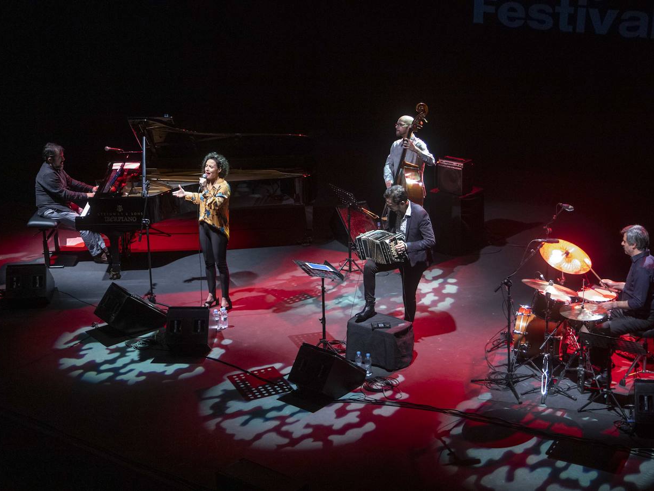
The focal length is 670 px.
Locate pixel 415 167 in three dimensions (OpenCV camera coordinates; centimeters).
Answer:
(110, -96, 819)

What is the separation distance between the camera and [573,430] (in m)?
5.08

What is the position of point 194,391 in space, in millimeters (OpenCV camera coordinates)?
(-1155, 1270, 5834)

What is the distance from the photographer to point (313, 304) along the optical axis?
298 inches

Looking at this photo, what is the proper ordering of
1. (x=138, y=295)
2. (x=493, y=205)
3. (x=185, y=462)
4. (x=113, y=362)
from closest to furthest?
1. (x=185, y=462)
2. (x=113, y=362)
3. (x=138, y=295)
4. (x=493, y=205)

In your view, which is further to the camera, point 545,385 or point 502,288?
point 502,288

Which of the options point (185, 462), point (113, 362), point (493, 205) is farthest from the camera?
point (493, 205)

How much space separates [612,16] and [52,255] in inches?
383

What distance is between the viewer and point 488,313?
7260 mm

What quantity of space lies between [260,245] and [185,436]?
4769mm

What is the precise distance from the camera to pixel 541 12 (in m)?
11.3

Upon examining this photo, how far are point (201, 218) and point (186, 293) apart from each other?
1.23m

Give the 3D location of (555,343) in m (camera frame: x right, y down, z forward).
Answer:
(2.05, 0.88, 5.95)

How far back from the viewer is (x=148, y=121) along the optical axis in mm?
8770

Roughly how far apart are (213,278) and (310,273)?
174 cm

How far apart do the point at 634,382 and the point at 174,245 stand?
21.7ft

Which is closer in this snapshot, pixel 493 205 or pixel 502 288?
pixel 502 288

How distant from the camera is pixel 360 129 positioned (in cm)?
1358

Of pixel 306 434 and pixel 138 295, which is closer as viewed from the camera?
pixel 306 434

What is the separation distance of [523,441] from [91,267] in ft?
20.1

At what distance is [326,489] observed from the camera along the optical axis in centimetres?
448

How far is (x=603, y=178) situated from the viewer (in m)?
12.1

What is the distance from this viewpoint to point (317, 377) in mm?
5560
